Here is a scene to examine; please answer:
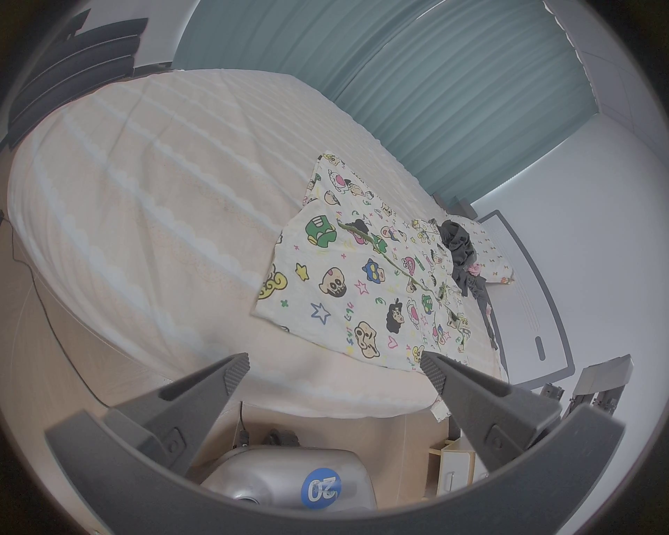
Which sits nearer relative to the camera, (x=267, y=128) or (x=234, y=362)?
(x=234, y=362)

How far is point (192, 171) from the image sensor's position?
171 mm

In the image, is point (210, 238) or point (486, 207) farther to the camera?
point (486, 207)

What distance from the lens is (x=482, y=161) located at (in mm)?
1231

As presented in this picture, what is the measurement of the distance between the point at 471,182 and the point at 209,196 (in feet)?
7.02

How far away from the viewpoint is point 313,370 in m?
0.17

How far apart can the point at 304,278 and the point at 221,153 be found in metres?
0.22

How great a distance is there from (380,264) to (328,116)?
764mm

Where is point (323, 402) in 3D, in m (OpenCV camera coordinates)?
(-0.011, 0.159, 0.182)

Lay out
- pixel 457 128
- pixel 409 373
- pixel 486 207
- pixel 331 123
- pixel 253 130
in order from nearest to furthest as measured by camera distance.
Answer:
pixel 409 373 → pixel 253 130 → pixel 331 123 → pixel 457 128 → pixel 486 207

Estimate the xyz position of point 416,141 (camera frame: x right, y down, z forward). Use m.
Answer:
(0.706, -1.073, 1.258)

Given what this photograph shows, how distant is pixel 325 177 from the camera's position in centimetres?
35.0

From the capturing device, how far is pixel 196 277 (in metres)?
0.14

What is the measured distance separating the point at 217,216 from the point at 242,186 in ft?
0.22

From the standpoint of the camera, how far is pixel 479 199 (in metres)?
1.56

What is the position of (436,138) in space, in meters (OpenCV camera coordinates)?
(0.881, -1.098, 1.200)

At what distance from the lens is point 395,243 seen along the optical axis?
41.3 centimetres

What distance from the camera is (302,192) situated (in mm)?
287

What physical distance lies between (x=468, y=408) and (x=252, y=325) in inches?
6.41

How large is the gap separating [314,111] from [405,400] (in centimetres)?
94.1

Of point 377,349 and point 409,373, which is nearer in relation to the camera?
point 377,349

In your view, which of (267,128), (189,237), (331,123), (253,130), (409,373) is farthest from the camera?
(331,123)

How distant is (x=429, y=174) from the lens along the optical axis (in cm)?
147.7
